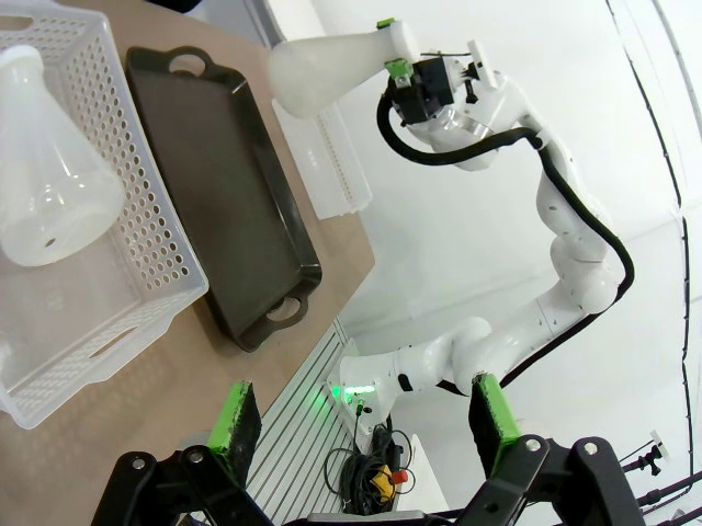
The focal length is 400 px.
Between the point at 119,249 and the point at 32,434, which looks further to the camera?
the point at 119,249

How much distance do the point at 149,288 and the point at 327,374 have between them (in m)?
0.695

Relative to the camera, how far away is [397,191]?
5.640ft

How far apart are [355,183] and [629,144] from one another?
125.4 centimetres

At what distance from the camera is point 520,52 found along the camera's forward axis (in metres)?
1.318

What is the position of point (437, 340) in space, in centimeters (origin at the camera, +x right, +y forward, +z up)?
(22.5, 100.7, -18.7)

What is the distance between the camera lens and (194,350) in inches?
15.37

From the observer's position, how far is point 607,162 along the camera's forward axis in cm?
138.2

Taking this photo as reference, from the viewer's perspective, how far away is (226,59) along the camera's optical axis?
2.051ft

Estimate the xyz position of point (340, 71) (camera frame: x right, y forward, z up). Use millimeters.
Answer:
(-11, 415, 223)

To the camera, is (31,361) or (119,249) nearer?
(31,361)

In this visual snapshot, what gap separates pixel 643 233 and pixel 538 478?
1.854 m

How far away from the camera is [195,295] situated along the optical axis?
1.029 feet

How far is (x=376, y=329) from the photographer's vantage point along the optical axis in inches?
79.14

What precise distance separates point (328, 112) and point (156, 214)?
0.668 meters

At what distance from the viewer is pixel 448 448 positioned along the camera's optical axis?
196.5 cm

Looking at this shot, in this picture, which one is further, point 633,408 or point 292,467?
point 633,408

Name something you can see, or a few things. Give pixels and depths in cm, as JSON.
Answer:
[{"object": "flask", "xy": [49, 175], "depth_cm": 20.4}]
